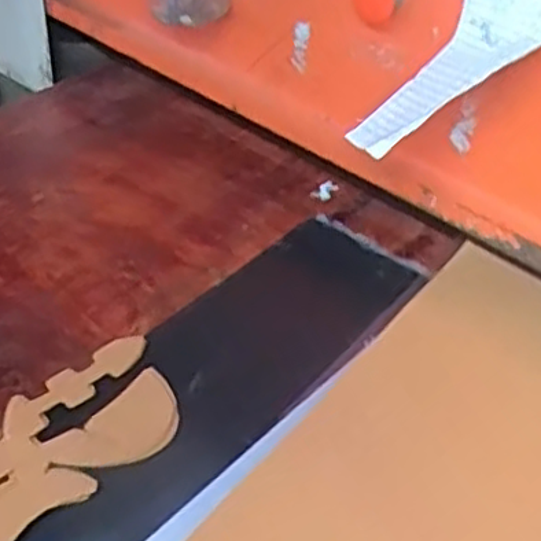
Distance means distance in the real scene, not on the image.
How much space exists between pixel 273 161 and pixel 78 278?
0.865ft

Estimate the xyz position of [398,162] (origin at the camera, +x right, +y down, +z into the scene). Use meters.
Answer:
(0.103, -0.087, 0.694)

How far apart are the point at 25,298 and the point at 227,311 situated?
0.587 feet

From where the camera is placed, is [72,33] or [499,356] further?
[72,33]

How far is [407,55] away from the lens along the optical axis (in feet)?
2.203

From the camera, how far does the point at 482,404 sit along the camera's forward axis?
60.6 cm

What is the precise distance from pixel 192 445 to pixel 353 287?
19.8cm

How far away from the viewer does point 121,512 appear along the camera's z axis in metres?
0.559

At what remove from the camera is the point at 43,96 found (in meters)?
1.001

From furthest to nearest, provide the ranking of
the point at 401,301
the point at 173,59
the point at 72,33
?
the point at 72,33 > the point at 173,59 > the point at 401,301

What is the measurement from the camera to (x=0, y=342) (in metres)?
0.694

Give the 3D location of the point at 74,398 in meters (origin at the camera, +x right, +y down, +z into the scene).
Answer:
(-0.145, 0.095, 0.633)

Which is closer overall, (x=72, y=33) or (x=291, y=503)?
(x=291, y=503)

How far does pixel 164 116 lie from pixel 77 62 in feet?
0.620

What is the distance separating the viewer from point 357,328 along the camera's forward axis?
26.00 inches

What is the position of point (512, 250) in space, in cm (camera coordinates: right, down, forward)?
(18.2, -1.5, 65.8)

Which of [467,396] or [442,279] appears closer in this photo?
[467,396]

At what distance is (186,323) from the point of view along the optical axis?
70.2cm

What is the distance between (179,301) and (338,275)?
13.7cm

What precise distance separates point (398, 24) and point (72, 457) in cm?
40.2

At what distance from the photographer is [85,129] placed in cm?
94.5

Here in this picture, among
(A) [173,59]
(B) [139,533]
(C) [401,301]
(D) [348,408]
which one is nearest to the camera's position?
(B) [139,533]

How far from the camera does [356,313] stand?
2.224 ft
